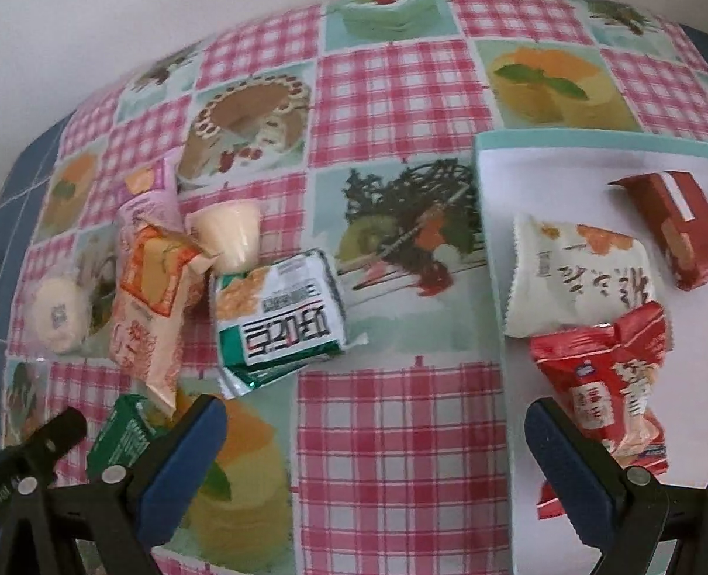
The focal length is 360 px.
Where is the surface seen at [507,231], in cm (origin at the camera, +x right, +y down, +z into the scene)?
(7.7, -2.8, 16.8)

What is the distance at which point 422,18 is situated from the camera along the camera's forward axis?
240mm

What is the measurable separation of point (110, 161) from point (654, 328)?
1.419 feet

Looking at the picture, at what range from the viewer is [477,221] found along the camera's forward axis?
181 mm

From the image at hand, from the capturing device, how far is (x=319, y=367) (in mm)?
173

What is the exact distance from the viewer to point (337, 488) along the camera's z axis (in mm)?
151

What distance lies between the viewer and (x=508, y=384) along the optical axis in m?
0.144

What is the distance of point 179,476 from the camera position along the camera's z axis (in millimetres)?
74

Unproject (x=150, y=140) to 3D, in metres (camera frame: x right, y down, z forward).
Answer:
(-0.188, -0.135, 0.273)

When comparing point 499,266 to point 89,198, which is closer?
point 499,266

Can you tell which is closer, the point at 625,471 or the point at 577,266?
the point at 625,471

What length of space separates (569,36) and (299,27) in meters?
0.240

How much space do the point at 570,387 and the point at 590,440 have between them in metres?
0.042

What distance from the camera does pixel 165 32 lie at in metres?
0.312

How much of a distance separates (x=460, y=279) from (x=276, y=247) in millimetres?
104

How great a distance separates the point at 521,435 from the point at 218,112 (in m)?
0.306

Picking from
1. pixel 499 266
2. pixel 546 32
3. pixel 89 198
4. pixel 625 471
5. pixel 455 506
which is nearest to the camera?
pixel 625 471

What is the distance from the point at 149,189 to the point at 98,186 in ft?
0.470

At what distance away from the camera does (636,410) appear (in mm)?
93

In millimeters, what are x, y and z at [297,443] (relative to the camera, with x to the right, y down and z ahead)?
(-28, 76, 162)

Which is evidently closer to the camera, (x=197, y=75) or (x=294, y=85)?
(x=294, y=85)

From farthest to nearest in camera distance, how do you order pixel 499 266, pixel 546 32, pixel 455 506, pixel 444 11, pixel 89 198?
pixel 89 198
pixel 444 11
pixel 546 32
pixel 499 266
pixel 455 506

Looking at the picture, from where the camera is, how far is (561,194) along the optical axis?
0.169 metres
